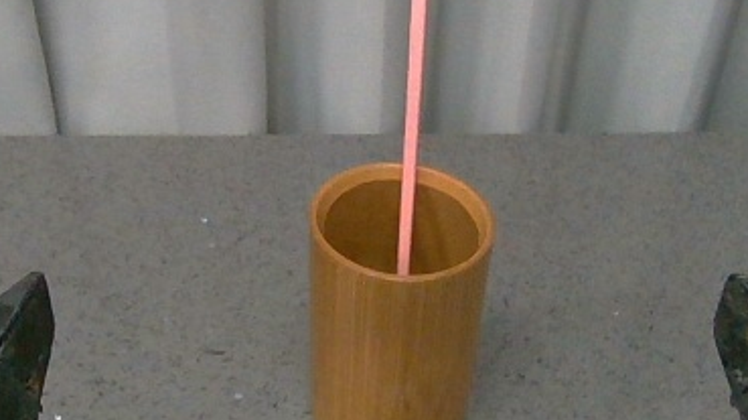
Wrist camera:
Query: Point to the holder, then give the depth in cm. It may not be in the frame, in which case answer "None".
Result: [398, 317], 33.4 centimeters
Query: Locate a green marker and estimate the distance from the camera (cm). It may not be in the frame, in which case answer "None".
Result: None
